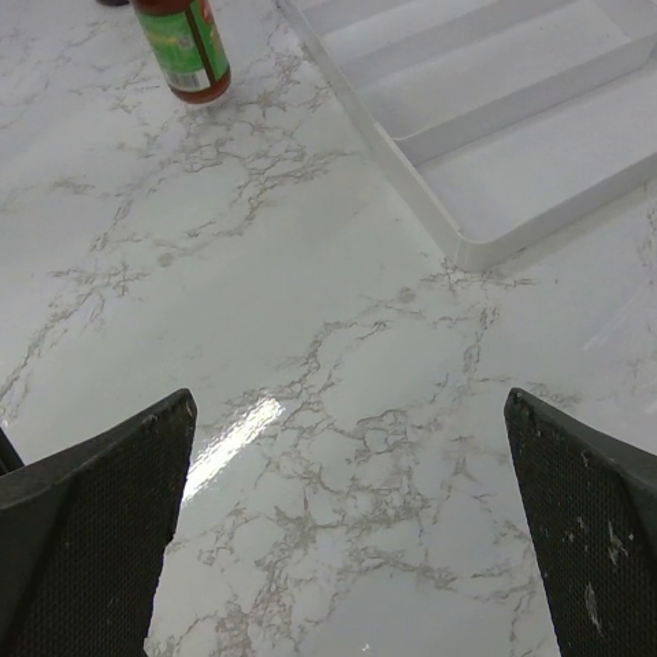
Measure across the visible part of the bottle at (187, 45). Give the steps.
Real span ≈ 4.9 cm
Edges: (156, 55), (217, 36)
Span in pixels = √((217 - 156)² + (55 - 36)²) = 64 px
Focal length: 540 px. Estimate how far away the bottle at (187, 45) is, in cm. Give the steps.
Distance from the camera = focal length × real span / span in pixels = 540 × 4.9 / 64 = 41.3 cm
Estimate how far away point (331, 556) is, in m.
0.333
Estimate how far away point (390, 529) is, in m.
0.337
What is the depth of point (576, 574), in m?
0.102
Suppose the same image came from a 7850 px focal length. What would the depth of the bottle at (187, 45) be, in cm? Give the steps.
Distance from the camera = focal length × real span / span in pixels = 7850 × 4.9 / 64 = 601.0 cm
